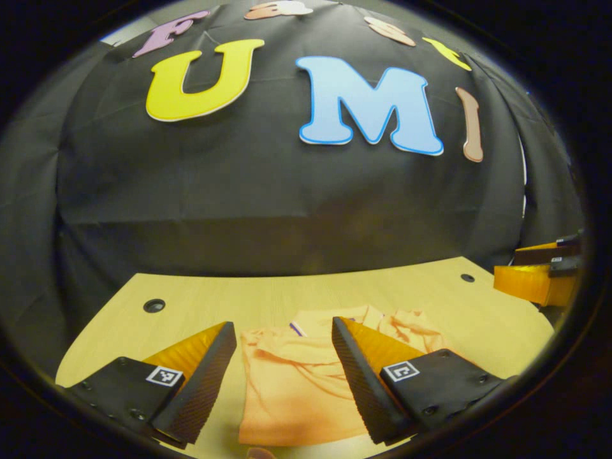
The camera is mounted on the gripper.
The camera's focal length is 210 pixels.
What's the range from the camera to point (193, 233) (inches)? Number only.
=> 18.1
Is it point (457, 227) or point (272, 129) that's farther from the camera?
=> point (457, 227)
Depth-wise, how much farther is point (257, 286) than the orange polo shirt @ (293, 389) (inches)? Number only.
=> 10.4
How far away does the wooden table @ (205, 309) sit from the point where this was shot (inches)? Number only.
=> 14.2
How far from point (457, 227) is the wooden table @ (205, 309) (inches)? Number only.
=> 31.9
